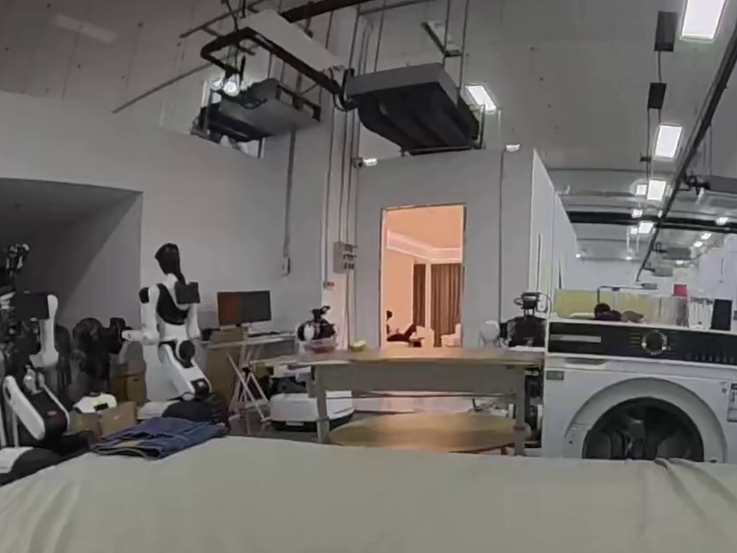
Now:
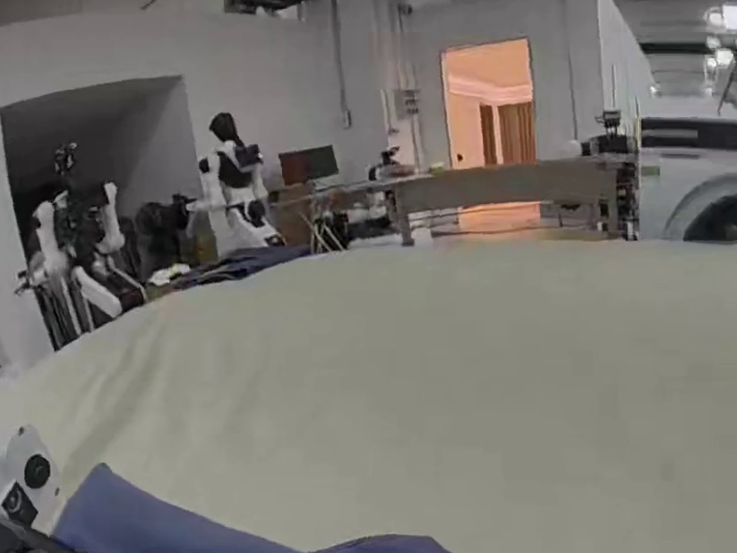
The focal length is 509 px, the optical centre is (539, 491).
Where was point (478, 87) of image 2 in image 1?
[414, 245]
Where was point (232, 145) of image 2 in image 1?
[173, 279]
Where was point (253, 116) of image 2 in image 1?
[200, 247]
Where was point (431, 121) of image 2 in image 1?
[365, 278]
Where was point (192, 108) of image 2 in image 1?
[144, 228]
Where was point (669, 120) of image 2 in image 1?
[578, 316]
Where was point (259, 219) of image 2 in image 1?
[188, 359]
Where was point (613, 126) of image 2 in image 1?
[532, 308]
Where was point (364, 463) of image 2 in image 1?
out of view
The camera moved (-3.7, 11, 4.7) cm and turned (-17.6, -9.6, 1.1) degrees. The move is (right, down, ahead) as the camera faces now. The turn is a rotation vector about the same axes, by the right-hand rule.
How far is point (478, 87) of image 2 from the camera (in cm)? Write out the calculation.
Same point in image 1: (414, 245)
Lens distortion: too large to triangulate
Estimated depth ≈ 518.3 cm
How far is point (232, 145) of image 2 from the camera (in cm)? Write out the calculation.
Same point in image 1: (173, 279)
Lens distortion: too large to triangulate
Estimated depth ≈ 263.8 cm
